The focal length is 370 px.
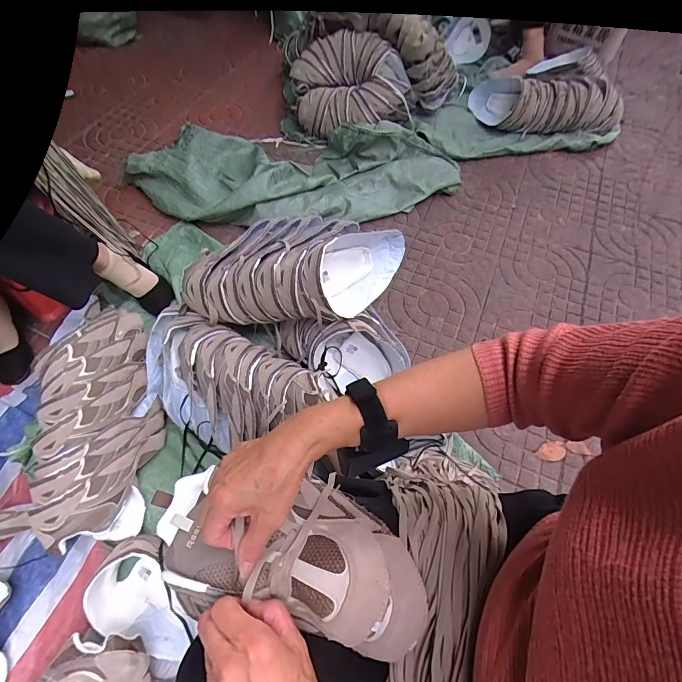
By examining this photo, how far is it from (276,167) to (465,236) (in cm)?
56.9

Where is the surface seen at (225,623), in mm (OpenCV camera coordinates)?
(-90, 219, 290)

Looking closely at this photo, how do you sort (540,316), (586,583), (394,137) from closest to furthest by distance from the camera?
(586,583) → (540,316) → (394,137)

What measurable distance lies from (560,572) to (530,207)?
1.156 metres

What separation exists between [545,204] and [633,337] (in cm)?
110.2

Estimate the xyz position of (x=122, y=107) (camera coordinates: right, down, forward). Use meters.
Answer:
(-0.721, -0.770, 1.232)

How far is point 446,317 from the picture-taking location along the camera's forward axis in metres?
0.964

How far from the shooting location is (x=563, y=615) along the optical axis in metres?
0.216

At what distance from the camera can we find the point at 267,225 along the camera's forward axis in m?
0.764

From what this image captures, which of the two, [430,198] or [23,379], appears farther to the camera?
[430,198]

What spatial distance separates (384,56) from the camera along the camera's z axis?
3.252ft

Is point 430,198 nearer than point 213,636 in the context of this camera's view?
No

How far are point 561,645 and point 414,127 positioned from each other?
4.060 ft

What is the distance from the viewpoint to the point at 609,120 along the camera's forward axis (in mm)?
1192

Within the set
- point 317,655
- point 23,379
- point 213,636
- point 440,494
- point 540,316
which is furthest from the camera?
point 540,316

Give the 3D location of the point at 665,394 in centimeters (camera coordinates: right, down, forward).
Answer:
(18.6, 3.1, 21.3)

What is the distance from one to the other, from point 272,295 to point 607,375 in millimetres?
550

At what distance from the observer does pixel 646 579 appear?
0.591 ft

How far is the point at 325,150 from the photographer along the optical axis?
1.174 m

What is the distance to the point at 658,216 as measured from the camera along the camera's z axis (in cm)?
109.5

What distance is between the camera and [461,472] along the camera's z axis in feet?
2.462

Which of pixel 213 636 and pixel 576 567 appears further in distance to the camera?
pixel 213 636

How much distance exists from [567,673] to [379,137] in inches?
45.65
